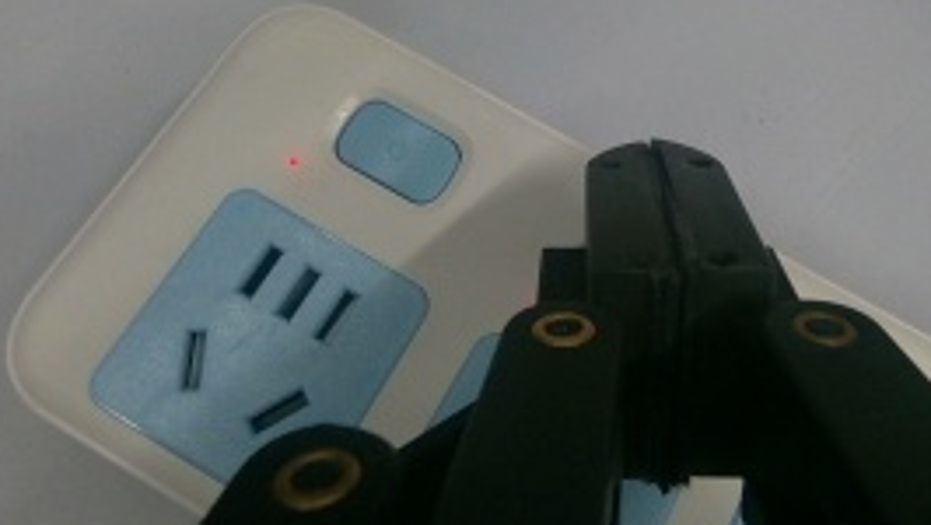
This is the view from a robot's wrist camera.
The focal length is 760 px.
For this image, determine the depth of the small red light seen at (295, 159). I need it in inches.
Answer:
approximately 4.4 in
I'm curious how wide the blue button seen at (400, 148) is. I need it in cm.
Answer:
approximately 1.2 cm
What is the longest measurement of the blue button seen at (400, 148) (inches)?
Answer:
approximately 0.7 in
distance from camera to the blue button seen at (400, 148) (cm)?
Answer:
approximately 11.5 cm
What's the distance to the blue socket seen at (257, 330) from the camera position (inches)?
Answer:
approximately 4.1 in
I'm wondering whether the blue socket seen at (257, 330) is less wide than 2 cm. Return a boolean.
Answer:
false
